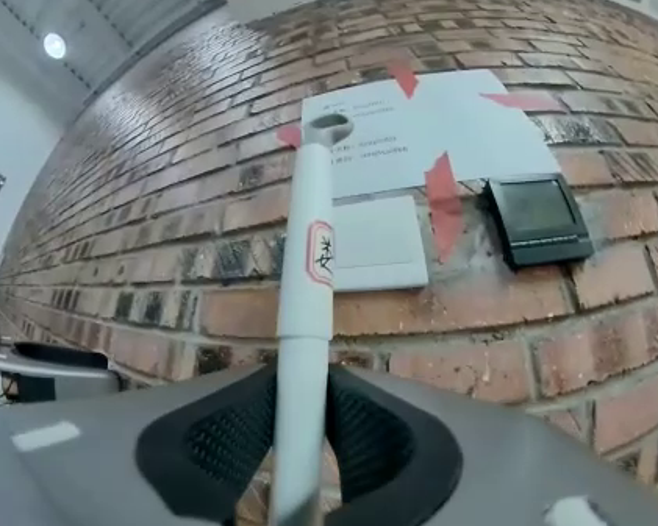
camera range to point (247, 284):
23.8 centimeters.
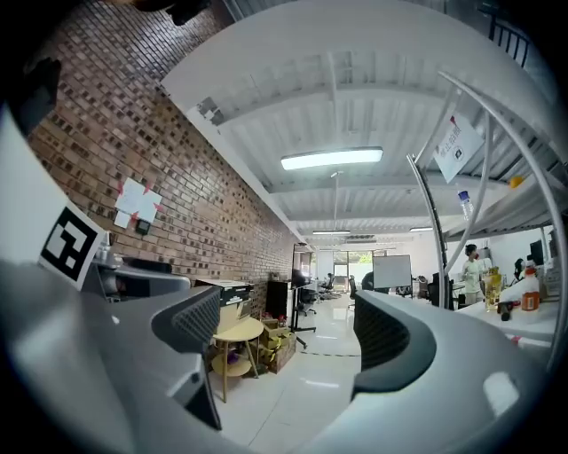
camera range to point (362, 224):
402.8 centimeters.
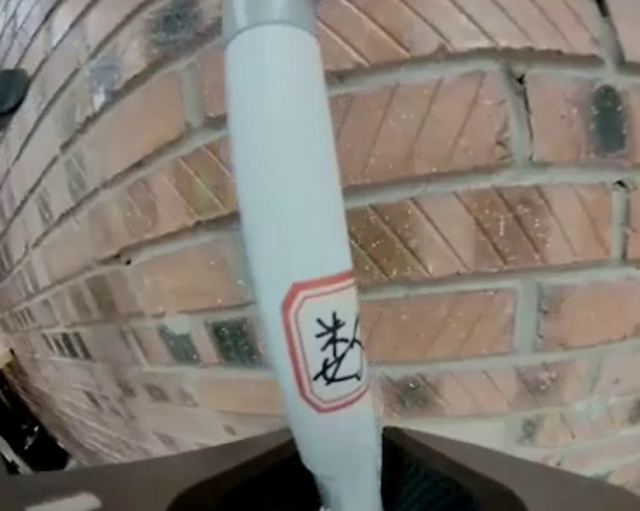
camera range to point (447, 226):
13.3 centimeters.
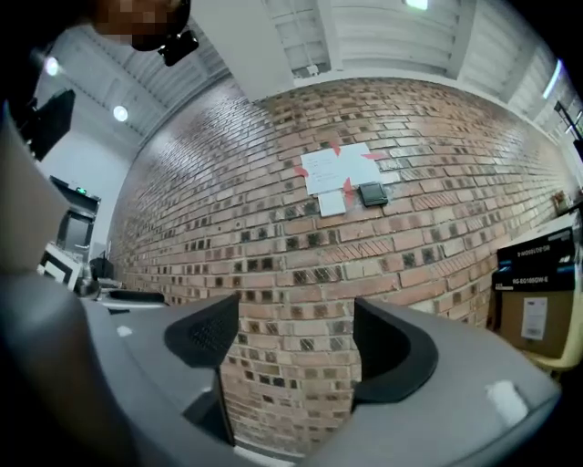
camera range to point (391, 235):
40.1 centimeters.
